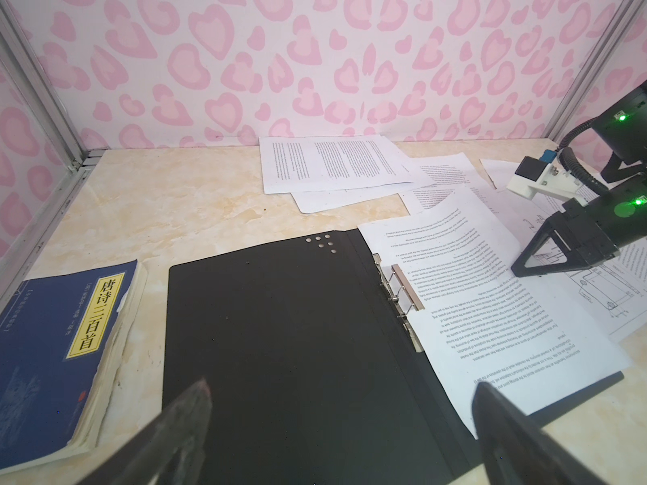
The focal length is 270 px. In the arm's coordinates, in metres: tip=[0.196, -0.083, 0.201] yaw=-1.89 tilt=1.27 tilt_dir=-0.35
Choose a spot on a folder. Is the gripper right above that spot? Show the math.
Folder: at (280, 336)
Spot straight below the gripper: below the image
Error right in the image ≈ -0.041 m
Error up in the image ≈ 0.120 m
Image right, in the arm's axes = (cos(yaw), sin(yaw)) = (cos(-1.89), sin(-1.89)) = (-0.314, -0.949)
Image up, in the arm's axes = (-sin(yaw), cos(yaw)) = (0.949, -0.314)
Move = error right × image right + error up × image up = -0.041 × (-0.314, -0.949) + 0.120 × (0.949, -0.314) = (0.127, 0.001) m
Target = tip + move = (0.196, -0.083) + (0.127, 0.001) = (0.323, -0.082) m
Length of the move = √(0.127² + 0.001²) = 0.127 m
Lined up (within 0.02 m)? 0.127 ≥ 0.02, so no
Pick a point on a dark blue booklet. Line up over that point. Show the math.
Dark blue booklet: at (44, 348)
Spot straight below the gripper: below the image
Error right in the image ≈ -0.264 m
Error up in the image ≈ 0.094 m
Image right, in the arm's axes = (cos(yaw), sin(yaw)) = (cos(-1.89), sin(-1.89)) = (-0.314, -0.949)
Image up, in the arm's axes = (-sin(yaw), cos(yaw)) = (0.949, -0.314)
Move = error right × image right + error up × image up = -0.264 × (-0.314, -0.949) + 0.094 × (0.949, -0.314) = (0.172, 0.221) m
Target = tip + move = (0.196, -0.083) + (0.172, 0.221) = (0.368, 0.138) m
Length of the move = √(0.172² + 0.221²) = 0.280 m
Lined up already (within 0.02 m)? 0.280 ≥ 0.02, so no
